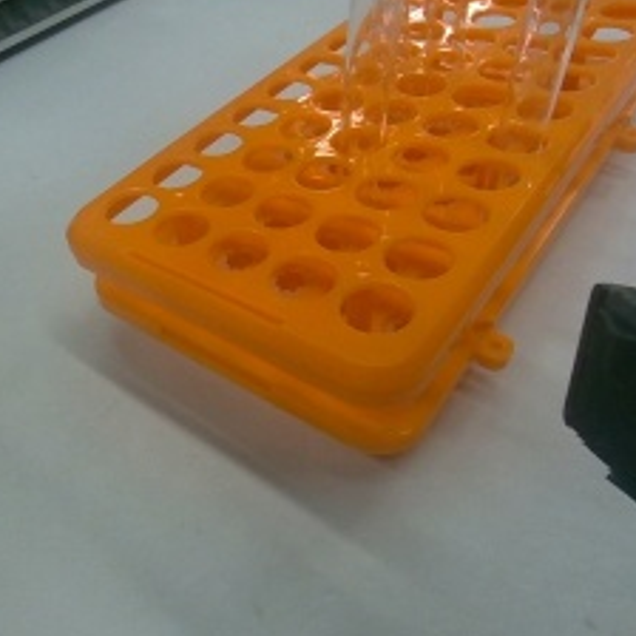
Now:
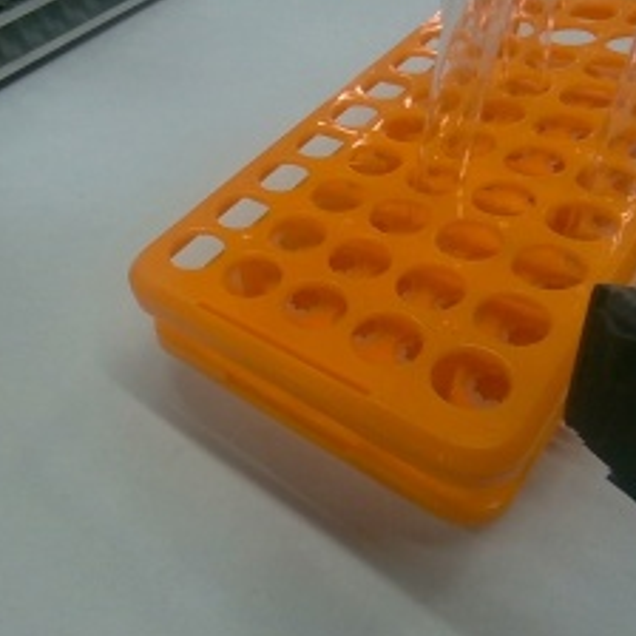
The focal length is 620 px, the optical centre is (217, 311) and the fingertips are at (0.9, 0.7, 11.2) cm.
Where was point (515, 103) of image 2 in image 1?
[437, 77]
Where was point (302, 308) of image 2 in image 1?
[226, 254]
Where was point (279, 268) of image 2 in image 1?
[208, 221]
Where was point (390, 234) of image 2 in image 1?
[312, 189]
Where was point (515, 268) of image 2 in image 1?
[425, 215]
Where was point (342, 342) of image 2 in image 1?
[261, 281]
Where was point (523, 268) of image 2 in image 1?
[433, 215]
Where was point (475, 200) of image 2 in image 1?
[394, 159]
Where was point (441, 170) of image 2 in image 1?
[364, 134]
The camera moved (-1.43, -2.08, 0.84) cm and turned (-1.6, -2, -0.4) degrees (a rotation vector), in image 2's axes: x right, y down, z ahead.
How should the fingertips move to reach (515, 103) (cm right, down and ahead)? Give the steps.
Match in image 1: (437, 77)
Lens distortion: small
Without the rotation = (437, 77) rotated by (1.6, 2, 0.4) degrees = (466, 55)
Shift in x = 466 - 515 = -49 px
Pixels from centre = 466 - 217 = 249 px
Depth = (focal length * move right - pixels from centre * move ahead) / shift = (620 * (-1.43) - 249 * 0.84) / (-49) = (-886.6 - 209.16) / (-49) = -1095.76 / (-49) = 22.4 cm
Right of the camera: about 10.9 cm
Down from the camera: about -7.6 cm
From the fingertips = (right, down, depth) - fingertips = (10.9, -7.6, 22.4) - (0.9, 0.7, 11.2) = (10.0, -8.3, 11.2) cm
Is that point where the fingertips would close? no
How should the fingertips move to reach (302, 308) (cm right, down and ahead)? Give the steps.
Match in image 1: (226, 254)
Lens distortion: small
Without the rotation = (226, 254) rotated by (1.6, 2, 0.4) degrees = (248, 237)
Shift in y = 237 - 308 = -71 px
Pixels from centre = 237 - 311 = -74 px
Depth = (focal length * move down - pixels from centre * move ahead) / shift = (620 * (-2.08) - (-74) * 0.84) / (-71) = (-1289.6 - (-62.16)) / (-71) = -1227.44 / (-71) = 17.3 cm
Right of the camera = (x - centre x) * depth / focal length = (302 - 217) * 17.3 / 620 = 2.4 cm
Down from the camera = (y - centre y) * depth / focal length = (308 - 311) * 17.3 / 620 = -0.1 cm
From the fingertips = (right, down, depth) - fingertips = (2.4, -0.1, 17.3) - (0.9, 0.7, 11.2) = (1.5, -0.8, 6.1) cm
Is that point where the fingertips would close? no
